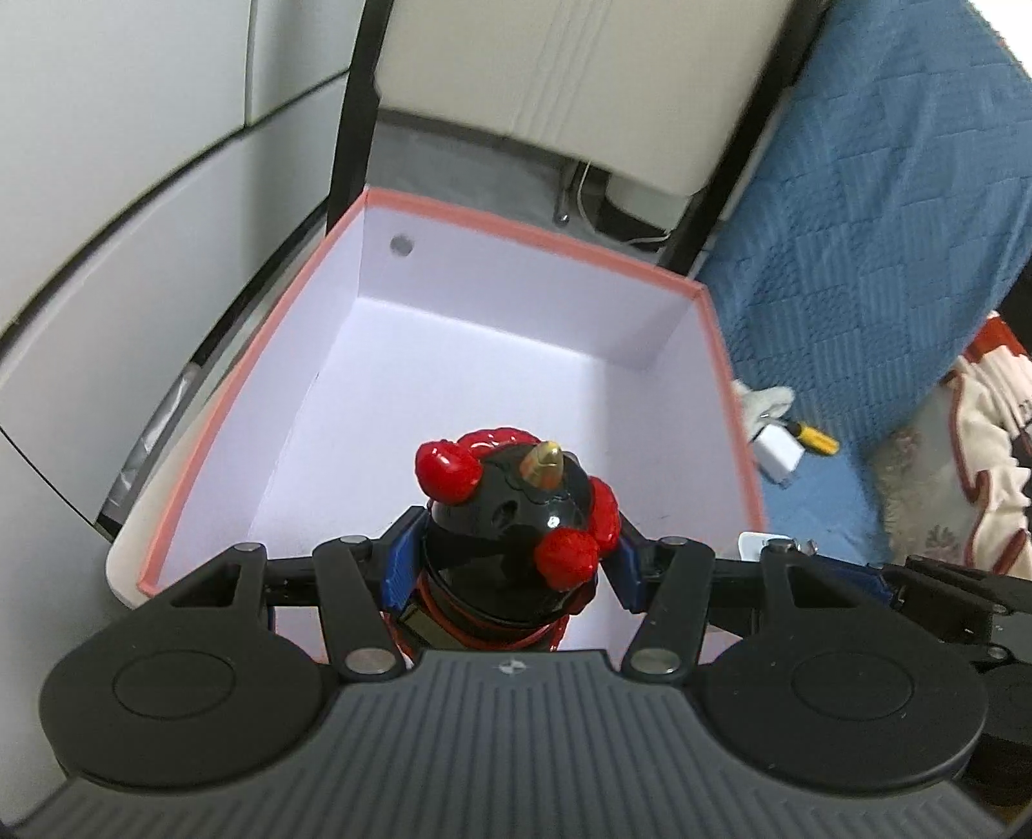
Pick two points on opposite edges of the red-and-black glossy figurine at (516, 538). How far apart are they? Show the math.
Actual size ~ 5.1 cm
Opposite edges: (423, 538), (618, 539)
Apparent size = sqrt((618 - 423)**2 + (539 - 538)**2) = 195 px
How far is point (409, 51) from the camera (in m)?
0.342
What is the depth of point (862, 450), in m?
0.550
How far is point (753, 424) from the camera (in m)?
0.476
